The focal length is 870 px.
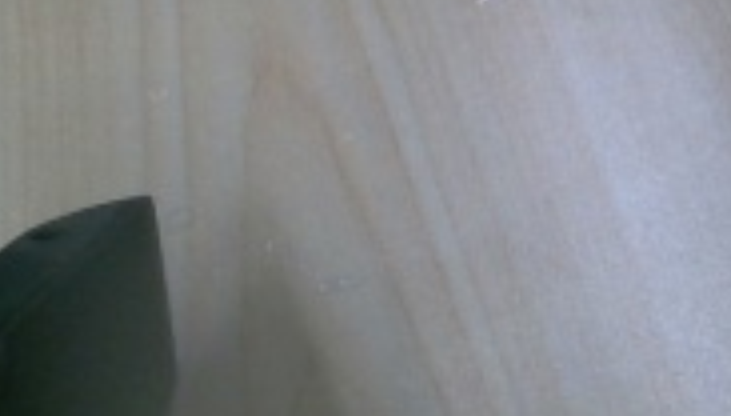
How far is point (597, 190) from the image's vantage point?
102mm

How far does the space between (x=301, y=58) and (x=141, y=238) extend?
0.043 meters

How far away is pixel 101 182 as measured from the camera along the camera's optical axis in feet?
0.370

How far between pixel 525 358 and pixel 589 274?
12 millimetres

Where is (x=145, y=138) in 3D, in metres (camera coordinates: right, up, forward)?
(-0.027, 0.009, 0.115)

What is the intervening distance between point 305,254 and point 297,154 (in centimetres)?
1.3

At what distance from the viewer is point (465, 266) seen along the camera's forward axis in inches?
3.96

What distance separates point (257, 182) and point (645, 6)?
0.056 meters

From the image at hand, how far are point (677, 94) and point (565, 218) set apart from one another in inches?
0.90

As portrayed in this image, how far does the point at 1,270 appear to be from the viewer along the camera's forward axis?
0.234 feet

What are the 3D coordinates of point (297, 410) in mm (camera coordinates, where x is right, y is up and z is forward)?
(-7, -22, 97)

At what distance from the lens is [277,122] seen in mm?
113

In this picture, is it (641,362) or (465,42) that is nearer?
(641,362)

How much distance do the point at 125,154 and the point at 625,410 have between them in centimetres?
6.8

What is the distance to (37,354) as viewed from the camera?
68mm

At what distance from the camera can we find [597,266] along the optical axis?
0.322ft

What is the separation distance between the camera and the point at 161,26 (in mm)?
122

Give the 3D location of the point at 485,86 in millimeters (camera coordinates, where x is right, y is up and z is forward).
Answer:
(16, 16, 111)

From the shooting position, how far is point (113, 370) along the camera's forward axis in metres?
0.078
